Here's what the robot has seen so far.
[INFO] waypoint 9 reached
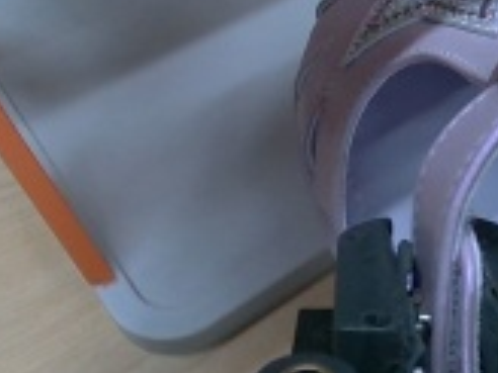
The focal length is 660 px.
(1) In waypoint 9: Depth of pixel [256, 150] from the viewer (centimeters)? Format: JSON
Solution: {"result_cm": 22.8}
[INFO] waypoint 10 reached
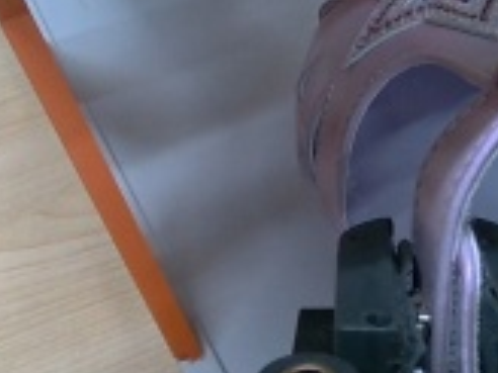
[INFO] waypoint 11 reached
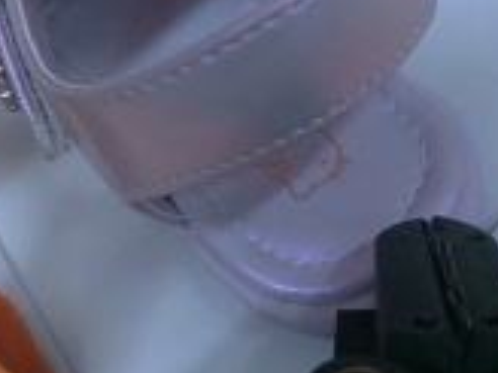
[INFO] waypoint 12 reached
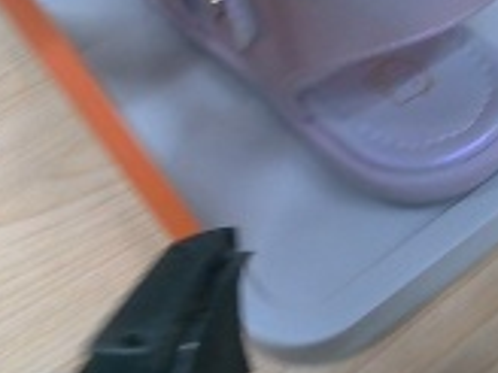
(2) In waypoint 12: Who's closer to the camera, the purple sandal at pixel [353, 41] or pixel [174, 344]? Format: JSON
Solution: {"result": "pixel [174, 344]"}
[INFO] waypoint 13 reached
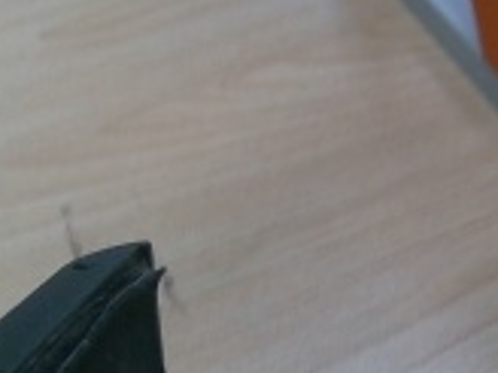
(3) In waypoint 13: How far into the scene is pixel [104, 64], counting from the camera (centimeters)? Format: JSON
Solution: {"result_cm": 23.8}
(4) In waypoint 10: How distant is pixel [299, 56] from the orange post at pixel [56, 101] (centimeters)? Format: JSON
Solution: {"result_cm": 11.5}
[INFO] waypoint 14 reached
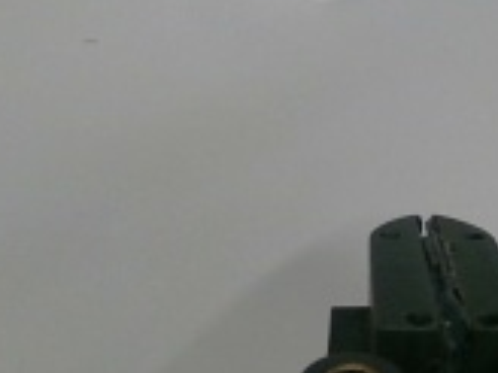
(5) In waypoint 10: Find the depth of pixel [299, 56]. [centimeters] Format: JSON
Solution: {"result_cm": 25.1}
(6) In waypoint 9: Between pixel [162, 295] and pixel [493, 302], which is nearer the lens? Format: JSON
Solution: {"result": "pixel [493, 302]"}
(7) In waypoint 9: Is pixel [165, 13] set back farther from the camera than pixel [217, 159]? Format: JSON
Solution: {"result": true}
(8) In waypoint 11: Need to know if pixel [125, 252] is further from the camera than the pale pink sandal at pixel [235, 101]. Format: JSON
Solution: {"result": true}
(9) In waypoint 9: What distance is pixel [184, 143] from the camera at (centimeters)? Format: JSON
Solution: {"result_cm": 23.3}
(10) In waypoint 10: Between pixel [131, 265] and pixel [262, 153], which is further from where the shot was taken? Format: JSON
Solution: {"result": "pixel [262, 153]"}
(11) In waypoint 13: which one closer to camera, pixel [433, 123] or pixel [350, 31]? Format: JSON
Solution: {"result": "pixel [433, 123]"}
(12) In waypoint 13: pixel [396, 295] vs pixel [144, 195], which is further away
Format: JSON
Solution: {"result": "pixel [144, 195]"}
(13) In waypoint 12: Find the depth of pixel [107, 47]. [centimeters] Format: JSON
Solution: {"result_cm": 23.3}
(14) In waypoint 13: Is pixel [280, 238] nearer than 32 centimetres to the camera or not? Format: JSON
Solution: {"result": true}
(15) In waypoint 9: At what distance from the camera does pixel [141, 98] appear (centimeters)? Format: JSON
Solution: {"result_cm": 24.8}
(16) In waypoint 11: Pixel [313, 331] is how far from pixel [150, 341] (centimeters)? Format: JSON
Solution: {"result_cm": 3.7}
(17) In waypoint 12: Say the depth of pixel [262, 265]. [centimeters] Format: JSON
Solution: {"result_cm": 16.2}
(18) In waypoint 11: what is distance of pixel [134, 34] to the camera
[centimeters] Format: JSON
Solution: {"result_cm": 17.5}
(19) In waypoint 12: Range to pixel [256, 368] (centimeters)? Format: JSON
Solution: {"result_cm": 15.7}
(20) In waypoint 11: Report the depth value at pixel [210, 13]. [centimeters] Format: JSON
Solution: {"result_cm": 17.0}
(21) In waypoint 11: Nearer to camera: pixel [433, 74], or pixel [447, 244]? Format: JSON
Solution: {"result": "pixel [447, 244]"}
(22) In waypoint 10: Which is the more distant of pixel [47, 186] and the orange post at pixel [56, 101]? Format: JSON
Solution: {"result": "pixel [47, 186]"}
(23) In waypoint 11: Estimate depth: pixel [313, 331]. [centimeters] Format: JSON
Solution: {"result_cm": 11.0}
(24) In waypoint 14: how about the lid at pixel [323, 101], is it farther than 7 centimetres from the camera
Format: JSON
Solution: {"result": true}
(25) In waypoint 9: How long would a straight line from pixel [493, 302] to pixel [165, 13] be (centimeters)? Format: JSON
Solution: {"result_cm": 22.2}
